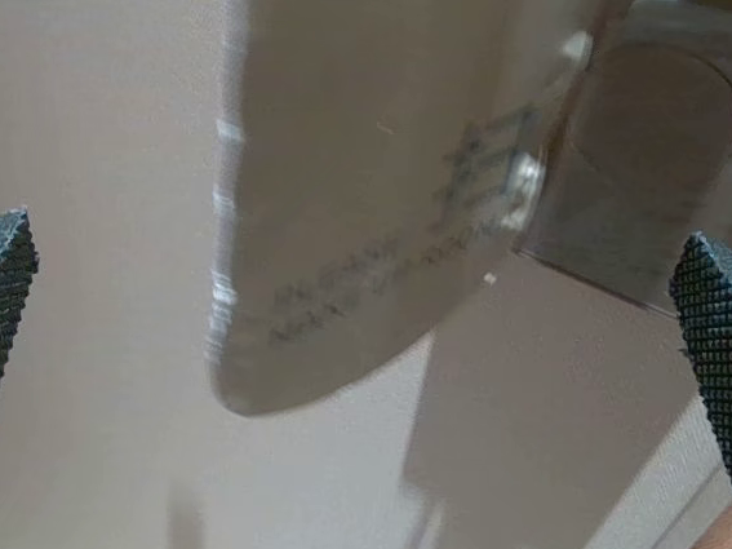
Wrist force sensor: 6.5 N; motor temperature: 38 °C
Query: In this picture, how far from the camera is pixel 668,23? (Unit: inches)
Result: Somewhere near 6.9 inches.
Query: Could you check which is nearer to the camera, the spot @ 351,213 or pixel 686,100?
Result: It's the spot @ 351,213.
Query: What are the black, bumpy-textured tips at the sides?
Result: Fingers
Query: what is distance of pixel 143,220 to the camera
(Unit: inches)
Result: Somewhere near 13.1 inches.
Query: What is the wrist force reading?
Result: 6.5 N
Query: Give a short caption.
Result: A blurry close-up of a shiny, curved object with faint dark writing on a pale surface.
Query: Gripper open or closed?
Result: Open
